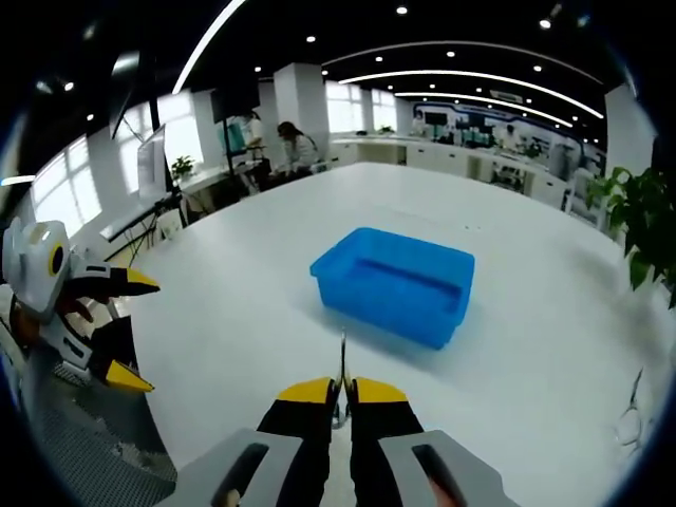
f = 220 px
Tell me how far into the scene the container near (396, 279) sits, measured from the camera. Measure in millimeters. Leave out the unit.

292

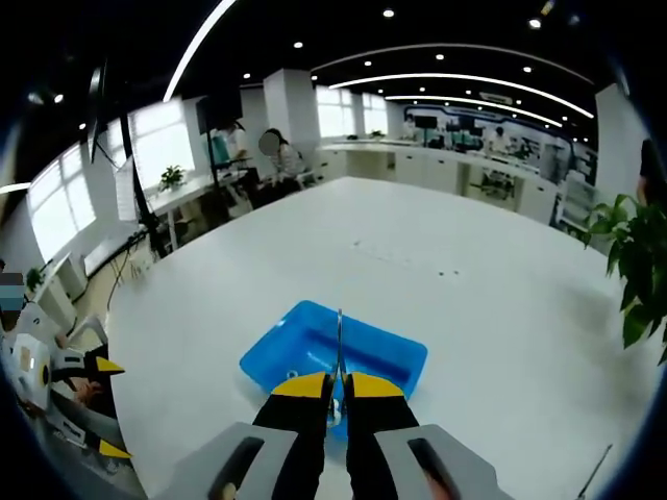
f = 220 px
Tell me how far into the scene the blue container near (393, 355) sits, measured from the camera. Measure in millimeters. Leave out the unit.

232

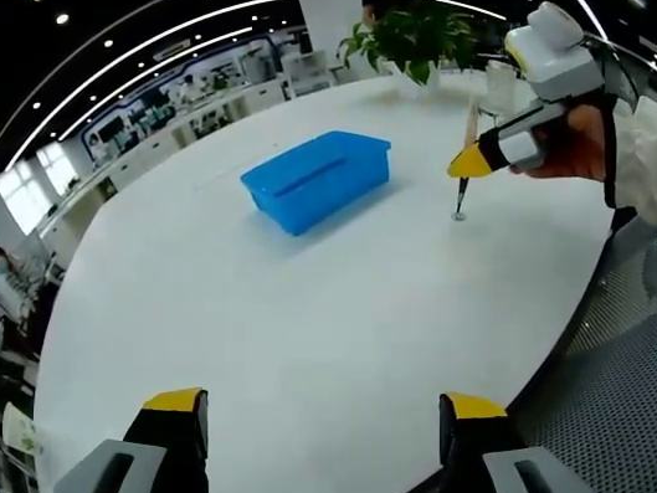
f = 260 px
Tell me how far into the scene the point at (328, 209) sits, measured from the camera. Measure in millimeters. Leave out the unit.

298

